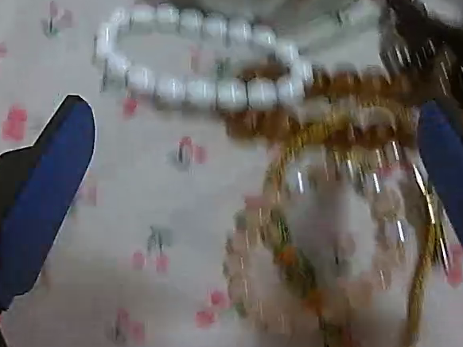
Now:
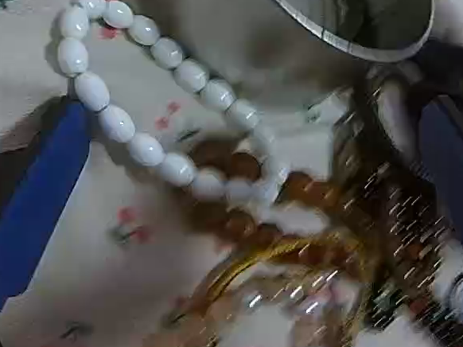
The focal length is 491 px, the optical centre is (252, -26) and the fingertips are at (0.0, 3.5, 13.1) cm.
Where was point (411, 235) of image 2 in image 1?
out of view
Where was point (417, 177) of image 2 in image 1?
out of view
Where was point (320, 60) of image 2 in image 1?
out of view
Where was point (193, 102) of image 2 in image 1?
[217, 45]
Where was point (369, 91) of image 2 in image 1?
out of view
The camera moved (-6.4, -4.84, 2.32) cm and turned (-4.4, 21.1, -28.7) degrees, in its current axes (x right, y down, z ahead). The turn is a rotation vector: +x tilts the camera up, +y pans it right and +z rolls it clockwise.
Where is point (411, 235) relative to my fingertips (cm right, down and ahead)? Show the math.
Same point in image 1: out of view, so can't triangulate
Depth by eye: about 16.4 cm
Right of the camera: about 6.2 cm
Down from the camera: about 10.1 cm
Offset = (right, down, depth) - fingertips = (6.2, 10.1, 16.4) - (0.0, 3.5, 13.1) = (6.2, 6.6, 3.3) cm
Between the fingers? no
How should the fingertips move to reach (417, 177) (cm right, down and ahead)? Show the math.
Same point in image 1: out of view, so can't triangulate
Depth by eye: about 17.8 cm
Right of the camera: about 6.6 cm
Down from the camera: about 8.2 cm
Offset = (right, down, depth) - fingertips = (6.6, 8.2, 17.8) - (0.0, 3.5, 13.1) = (6.6, 4.7, 4.7) cm
Between the fingers? no
